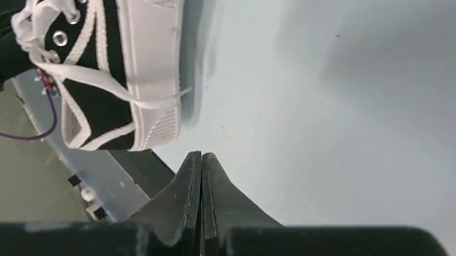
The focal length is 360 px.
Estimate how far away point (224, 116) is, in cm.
26.3
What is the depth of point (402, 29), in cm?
13.6
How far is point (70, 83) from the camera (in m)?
0.212
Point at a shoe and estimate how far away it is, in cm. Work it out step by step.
Pixel: (100, 27)
Opposite edges: (12, 25), (181, 20)
Size in the image = √((181 - 12)² + (25 - 20)²) = 169 px
Actual size ≈ 9.5 cm
Depth = focal length × actual size / size in the image = 360 × 9.5 / 169 = 20.2 cm
